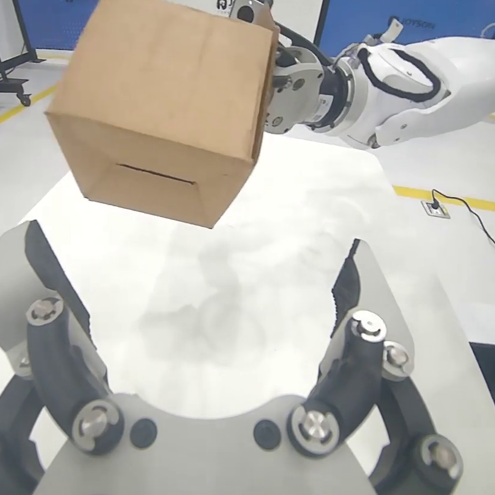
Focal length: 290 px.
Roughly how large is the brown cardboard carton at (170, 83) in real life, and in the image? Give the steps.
Physical size ~ 10.6 cm
Opposite edges: (124, 207), (198, 11)
Apparent size = sqrt((198 - 124)**2 + (207 - 11)**2) = 210 px
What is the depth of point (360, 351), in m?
0.08
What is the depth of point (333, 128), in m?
0.30
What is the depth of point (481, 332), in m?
0.60
